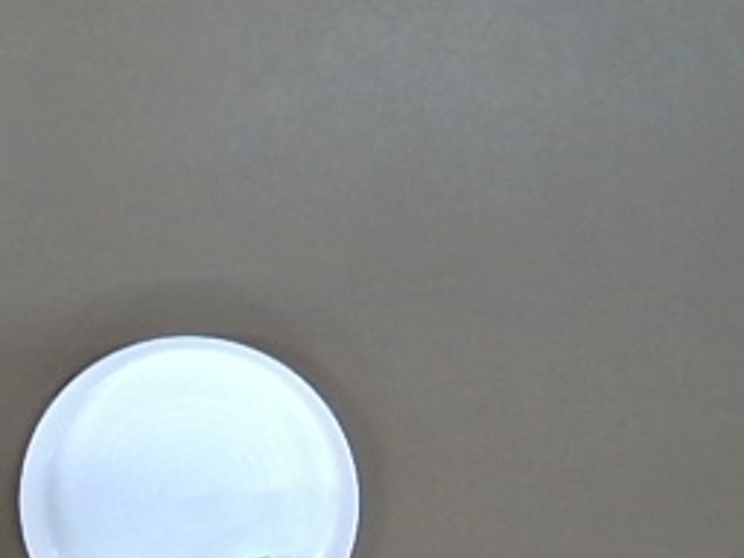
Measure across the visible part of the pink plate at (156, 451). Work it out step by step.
True size ≈ 18.6 cm
Opposite edges: (18, 502), (360, 502)
Size in pixels = 360 - 18 = 342 px
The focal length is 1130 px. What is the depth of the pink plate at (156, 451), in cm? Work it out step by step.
Depth = focal length × true size / size in pixels = 1130 × 18.6 / 342 = 61.5 cm
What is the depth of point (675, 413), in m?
0.618
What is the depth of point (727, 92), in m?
0.599
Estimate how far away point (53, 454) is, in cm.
62.2
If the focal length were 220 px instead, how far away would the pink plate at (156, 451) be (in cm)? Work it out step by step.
Depth = focal length × true size / size in pixels = 220 × 18.6 / 342 = 12.0 cm
